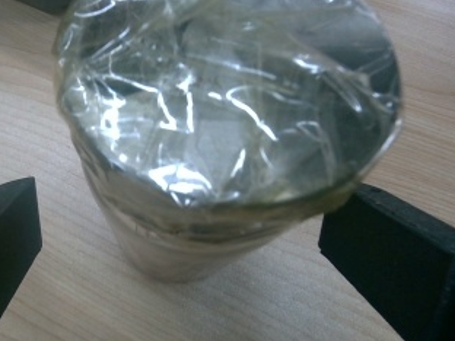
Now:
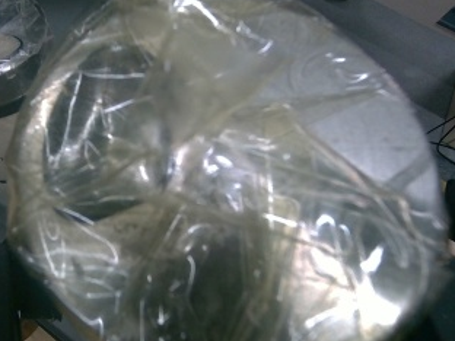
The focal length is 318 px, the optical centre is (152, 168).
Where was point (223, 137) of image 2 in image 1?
out of view
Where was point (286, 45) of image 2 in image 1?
out of view
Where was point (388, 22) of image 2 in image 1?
out of view
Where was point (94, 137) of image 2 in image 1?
out of view
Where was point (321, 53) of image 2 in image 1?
out of view
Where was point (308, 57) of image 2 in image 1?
out of view
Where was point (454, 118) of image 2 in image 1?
out of view
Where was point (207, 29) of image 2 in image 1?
out of view
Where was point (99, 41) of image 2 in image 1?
out of view
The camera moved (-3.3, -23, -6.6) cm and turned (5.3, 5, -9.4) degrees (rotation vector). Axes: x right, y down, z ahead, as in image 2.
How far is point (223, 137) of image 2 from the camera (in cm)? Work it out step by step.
Same point in image 1: out of view, so can't triangulate
Depth by eye ≈ 15.2 cm
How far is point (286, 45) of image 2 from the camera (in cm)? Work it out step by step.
Same point in image 1: out of view, so can't triangulate
Depth by eye ≈ 17.8 cm
